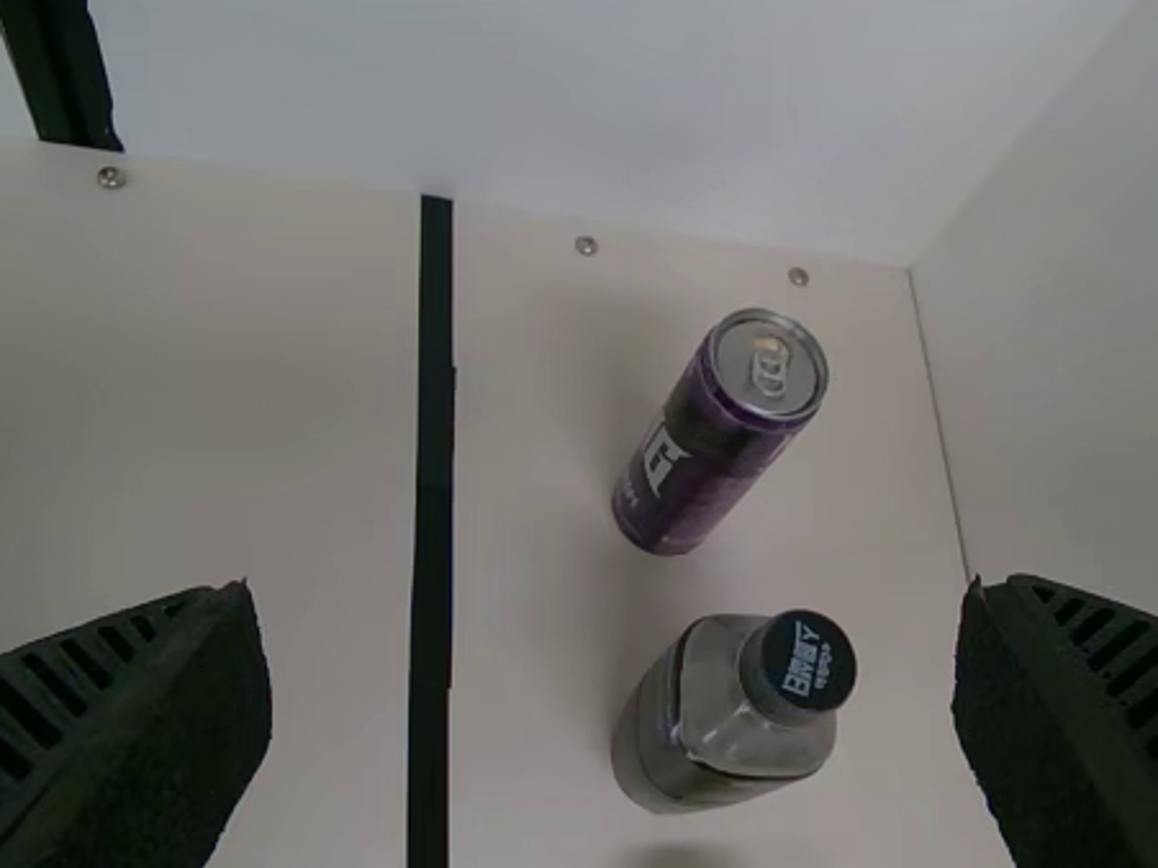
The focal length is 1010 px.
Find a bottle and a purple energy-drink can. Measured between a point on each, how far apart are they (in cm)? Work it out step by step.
Bottle: pixel (730, 717), depth ≈ 37.8 cm
Purple energy-drink can: pixel (753, 383), depth ≈ 42.0 cm
Offset across the image ≈ 13.2 cm
Depth offset = 42.0 − 37.8 = 4.2 cm
Distance = √(offset across the image² + depth offset²) = √(13.2² + 4.2²) = 13.9 cm
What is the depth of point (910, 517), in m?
0.608
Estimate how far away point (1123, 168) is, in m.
0.505
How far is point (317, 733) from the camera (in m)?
0.455
